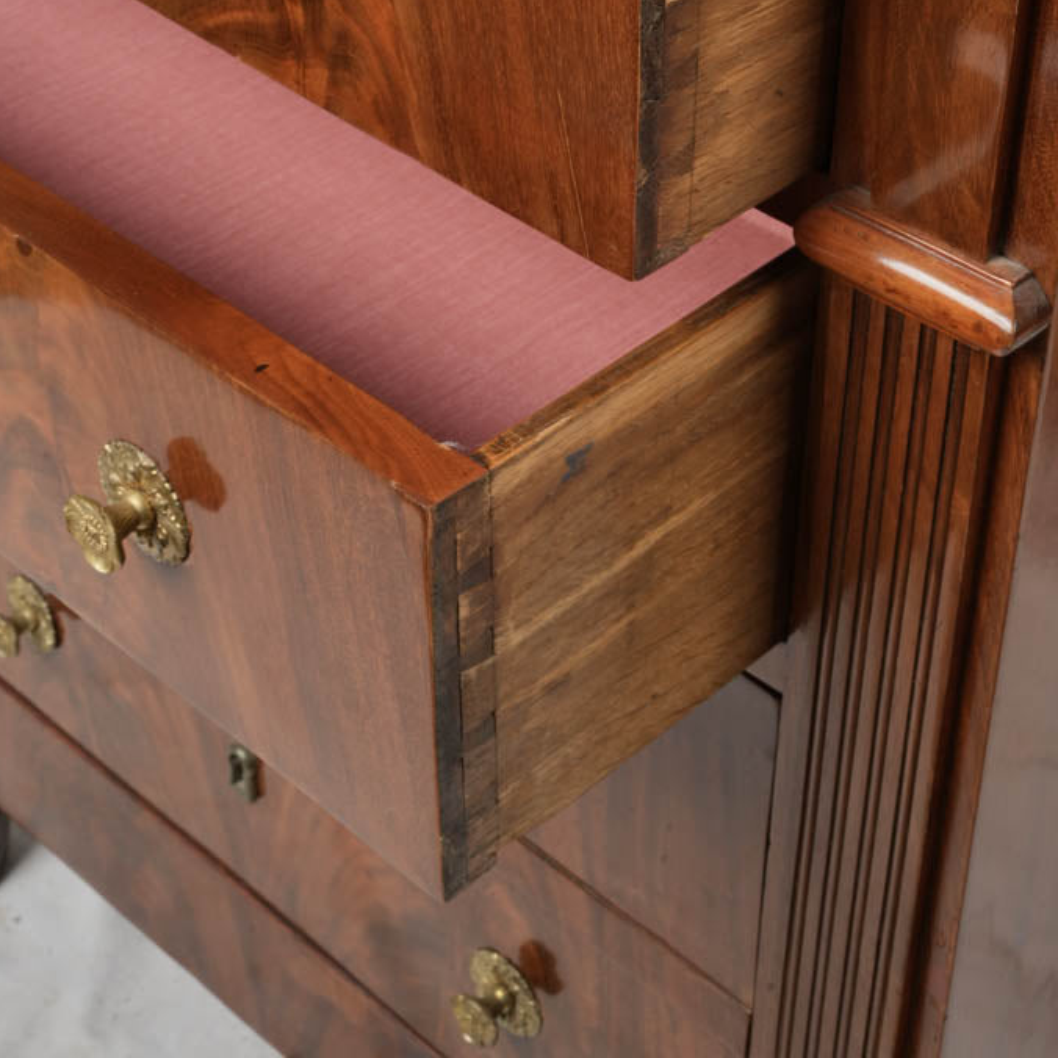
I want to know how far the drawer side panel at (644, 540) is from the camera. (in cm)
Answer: 124.1 centimeters
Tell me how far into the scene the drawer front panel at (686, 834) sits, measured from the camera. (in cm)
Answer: 145.1 centimeters
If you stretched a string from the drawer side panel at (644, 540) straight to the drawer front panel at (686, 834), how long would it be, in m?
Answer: 0.256 meters
